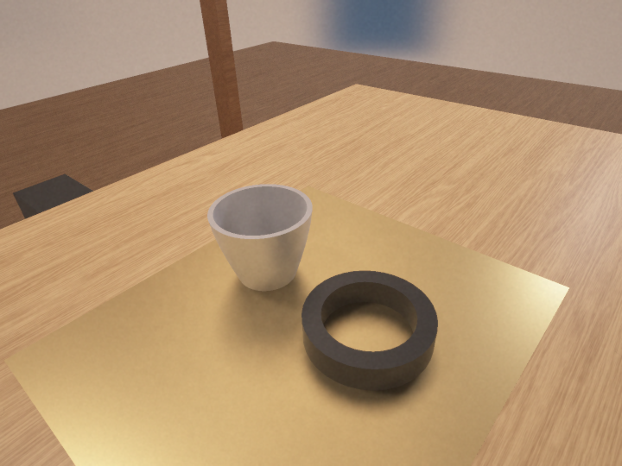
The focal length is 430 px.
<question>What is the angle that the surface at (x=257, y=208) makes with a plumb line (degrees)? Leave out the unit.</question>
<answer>12</answer>
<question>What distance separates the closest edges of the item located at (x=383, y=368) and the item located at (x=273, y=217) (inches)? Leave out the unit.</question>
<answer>1.3</answer>
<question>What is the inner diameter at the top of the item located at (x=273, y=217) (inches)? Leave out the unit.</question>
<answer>3.3</answer>
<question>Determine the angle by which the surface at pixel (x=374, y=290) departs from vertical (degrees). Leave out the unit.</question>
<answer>0</answer>
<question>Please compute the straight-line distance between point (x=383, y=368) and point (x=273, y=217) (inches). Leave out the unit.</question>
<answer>7.6</answer>
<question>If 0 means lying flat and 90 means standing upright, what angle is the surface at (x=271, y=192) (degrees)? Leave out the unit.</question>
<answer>83</answer>
